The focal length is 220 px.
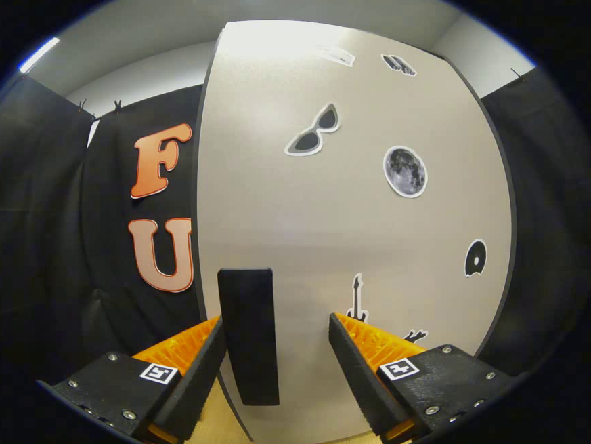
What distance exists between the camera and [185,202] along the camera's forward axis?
28.09 inches

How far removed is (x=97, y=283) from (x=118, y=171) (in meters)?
0.60

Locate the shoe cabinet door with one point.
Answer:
(354, 230)

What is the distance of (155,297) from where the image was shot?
717mm

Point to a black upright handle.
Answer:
[248,335]

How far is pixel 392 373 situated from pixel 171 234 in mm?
811

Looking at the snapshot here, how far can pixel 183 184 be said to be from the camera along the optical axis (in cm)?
71.6

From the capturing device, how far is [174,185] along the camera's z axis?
71.8 centimetres

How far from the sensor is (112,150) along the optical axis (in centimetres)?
73.2

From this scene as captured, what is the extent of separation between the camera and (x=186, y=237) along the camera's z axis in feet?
2.33

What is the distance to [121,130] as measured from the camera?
2.431 ft

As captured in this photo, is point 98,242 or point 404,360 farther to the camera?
point 98,242

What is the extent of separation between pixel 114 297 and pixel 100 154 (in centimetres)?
79.7

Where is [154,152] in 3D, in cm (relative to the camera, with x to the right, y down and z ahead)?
(-56.4, -32.8, 72.9)

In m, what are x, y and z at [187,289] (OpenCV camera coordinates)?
(-0.391, 0.283, 0.711)

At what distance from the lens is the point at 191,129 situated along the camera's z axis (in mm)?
730

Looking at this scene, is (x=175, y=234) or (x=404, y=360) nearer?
(x=404, y=360)

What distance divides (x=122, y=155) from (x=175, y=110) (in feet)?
1.11
